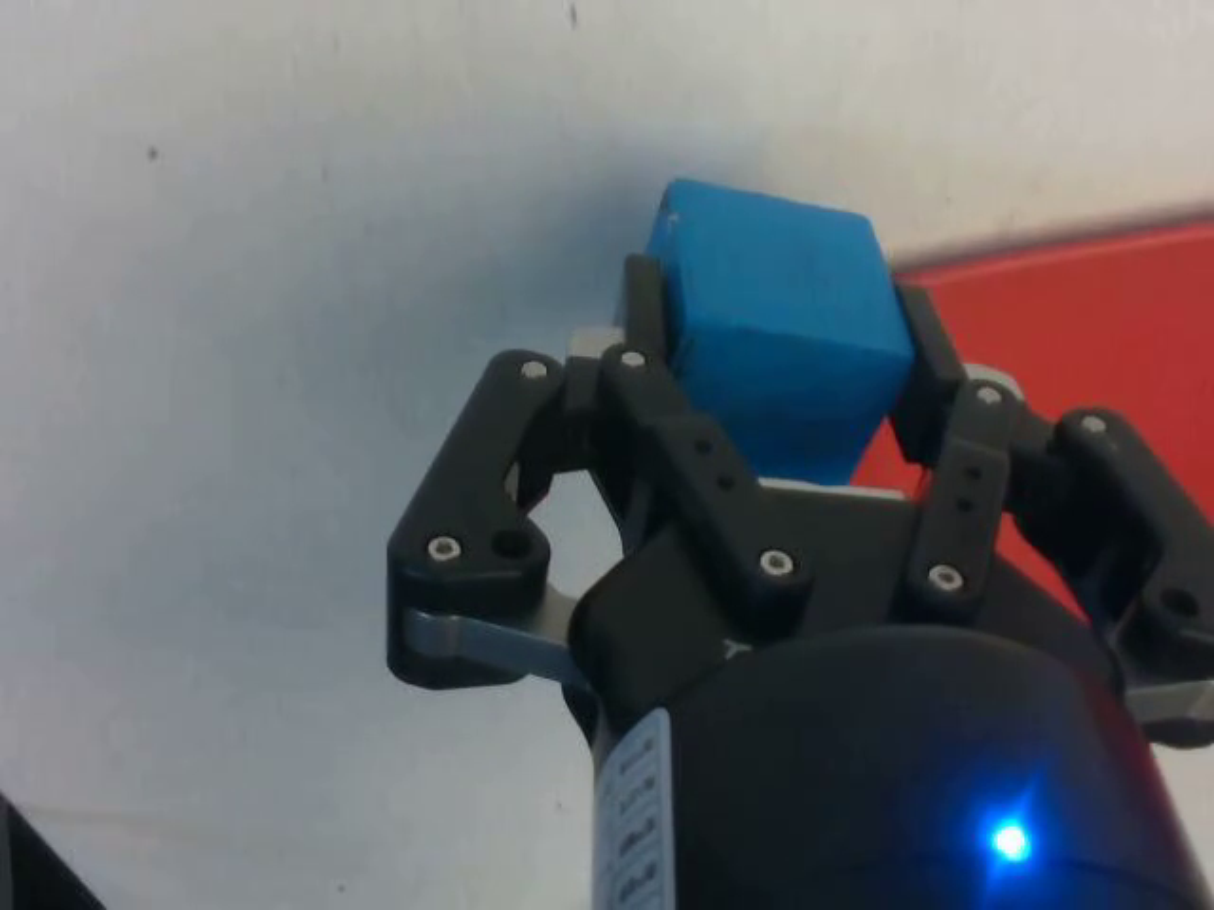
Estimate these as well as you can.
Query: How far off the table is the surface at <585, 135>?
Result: 0.0 cm
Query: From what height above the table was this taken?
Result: 27.4 cm
